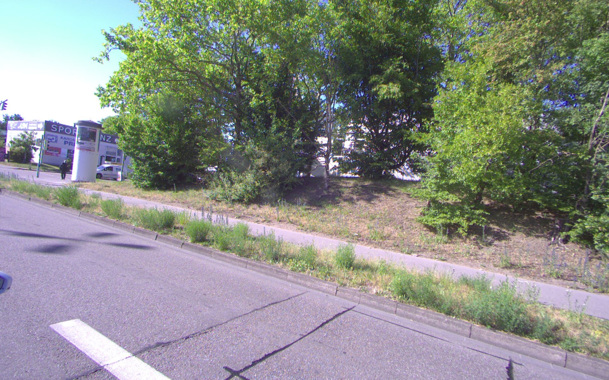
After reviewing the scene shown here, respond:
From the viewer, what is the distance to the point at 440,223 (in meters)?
9.38

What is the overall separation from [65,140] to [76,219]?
48888mm

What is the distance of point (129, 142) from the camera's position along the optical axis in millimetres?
18810

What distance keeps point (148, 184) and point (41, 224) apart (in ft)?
31.6

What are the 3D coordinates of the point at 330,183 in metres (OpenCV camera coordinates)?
(1.13, -0.66, 14.63)

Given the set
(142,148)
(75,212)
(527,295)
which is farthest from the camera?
(142,148)

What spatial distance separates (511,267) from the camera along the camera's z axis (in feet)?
25.6

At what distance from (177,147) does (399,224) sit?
37.9 ft

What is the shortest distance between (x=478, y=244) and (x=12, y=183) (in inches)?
802

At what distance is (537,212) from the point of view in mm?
10449

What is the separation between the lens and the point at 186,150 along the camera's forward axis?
16921 mm

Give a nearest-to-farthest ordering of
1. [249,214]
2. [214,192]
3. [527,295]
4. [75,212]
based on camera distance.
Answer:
[527,295] < [75,212] < [249,214] < [214,192]

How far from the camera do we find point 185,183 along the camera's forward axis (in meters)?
17.6

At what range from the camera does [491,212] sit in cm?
1069

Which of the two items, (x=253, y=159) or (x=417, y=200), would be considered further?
(x=253, y=159)

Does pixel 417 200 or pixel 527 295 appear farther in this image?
pixel 417 200

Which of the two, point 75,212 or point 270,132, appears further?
point 270,132

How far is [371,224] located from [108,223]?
27.0 ft

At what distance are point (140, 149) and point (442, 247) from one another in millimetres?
15884

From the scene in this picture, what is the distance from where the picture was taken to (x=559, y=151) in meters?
8.77

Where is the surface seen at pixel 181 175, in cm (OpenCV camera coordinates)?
(-737, -129, 1862)

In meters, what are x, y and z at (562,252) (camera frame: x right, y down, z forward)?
(6.84, 1.40, 8.36)

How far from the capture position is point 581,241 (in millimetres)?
8470
